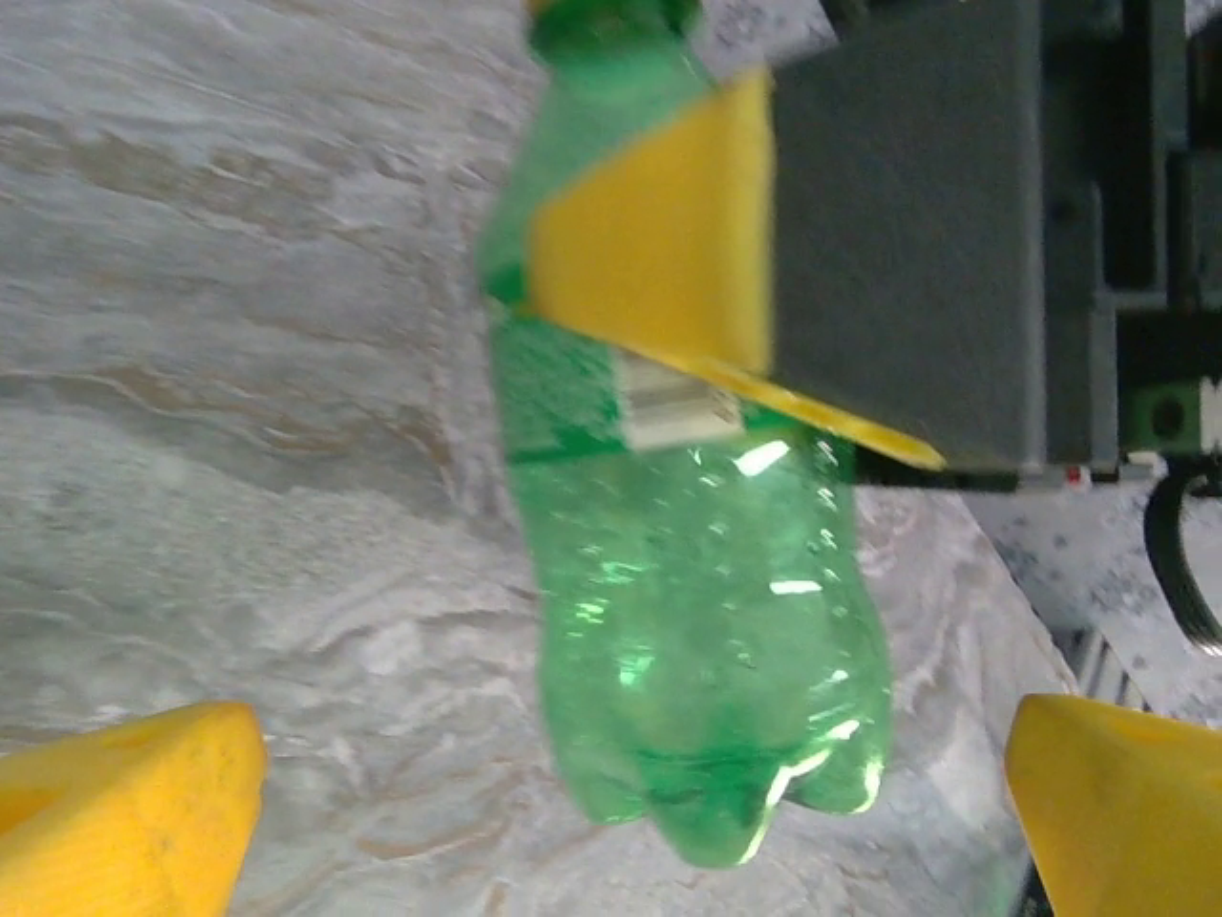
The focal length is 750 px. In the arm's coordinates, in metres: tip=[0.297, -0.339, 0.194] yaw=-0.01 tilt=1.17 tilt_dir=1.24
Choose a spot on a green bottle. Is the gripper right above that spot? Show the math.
Green bottle: pixel (697, 631)
Where the gripper would land: (259, 870)
Offset right in the image ≈ 0.020 m
Offset up in the image ≈ 0.022 m
Image right, in the arm's axes = (cos(yaw), sin(yaw)) = (cos(-0.01), sin(-0.01)) = (1.000, -0.010)
Image up, in the arm's axes = (-sin(yaw), cos(yaw)) = (0.010, 1.000)
Move = offset right · image right + offset up · image up = 0.020 · (1.000, -0.010) + 0.022 · (0.010, 1.000) = (0.020, 0.022) m
Target = tip + move = (0.297, -0.339) + (0.020, 0.022) = (0.317, -0.317) m
Distance to move = √(0.020² + 0.022²) = 0.030 m
Lined up (within 0.02 m)? 0.030 ≥ 0.02, so no
